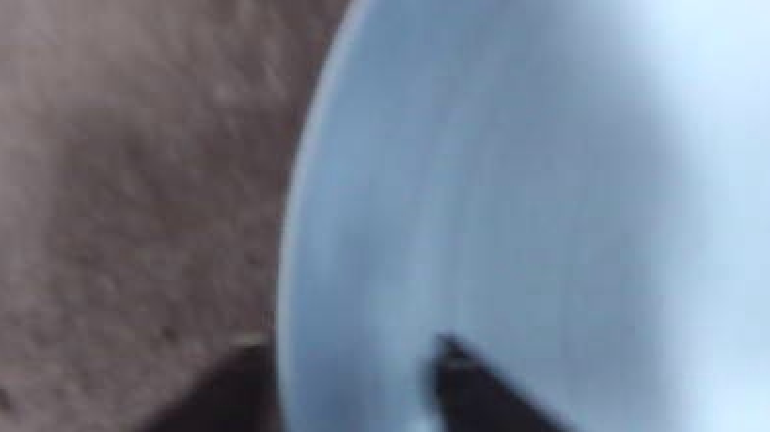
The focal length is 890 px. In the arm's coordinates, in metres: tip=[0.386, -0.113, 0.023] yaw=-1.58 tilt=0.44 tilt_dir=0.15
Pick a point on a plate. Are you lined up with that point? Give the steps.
Plate: pixel (636, 135)
Where the gripper would land: (352, 366)
Offset right in the image ≈ 0.046 m
Offset up in the image ≈ 0.035 m
Image right, in the arm's axes = (cos(yaw), sin(yaw)) = (cos(-1.58), sin(-1.58)) = (-0.009, -1.000)
Image up, in the arm's axes = (-sin(yaw), cos(yaw)) = (1.000, -0.009)
Move = offset right × image right + offset up × image up = 0.046 × (-0.009, -1.000) + 0.035 × (1.000, -0.009) = (0.035, -0.046) m
Goal = tip + move = (0.386, -0.113) + (0.035, -0.046) = (0.421, -0.159) m
Length of the move = √(0.035² + (-0.046)²) = 0.058 m
Lined up (within 0.02 m)? 0.058 ≥ 0.02, so no
